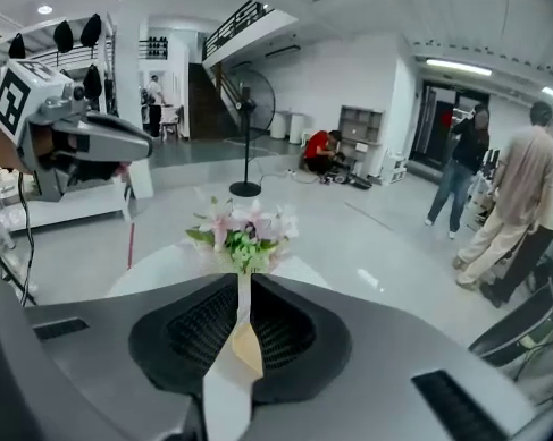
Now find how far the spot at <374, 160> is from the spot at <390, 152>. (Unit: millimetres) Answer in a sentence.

The distance of the spot at <390, 152> from the spot at <374, 160> is about 557 millimetres.

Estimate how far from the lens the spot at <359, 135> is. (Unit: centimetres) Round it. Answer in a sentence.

Measured from the camera, the spot at <359, 135> is 304 centimetres away.

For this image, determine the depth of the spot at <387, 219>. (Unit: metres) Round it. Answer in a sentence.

The spot at <387, 219> lies at roughly 2.10 metres from the camera.

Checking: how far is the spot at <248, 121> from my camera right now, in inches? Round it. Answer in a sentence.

From where the picture was taken, the spot at <248, 121> is about 65 inches away.

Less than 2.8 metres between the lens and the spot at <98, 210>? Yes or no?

yes

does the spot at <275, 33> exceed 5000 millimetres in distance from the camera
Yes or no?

no

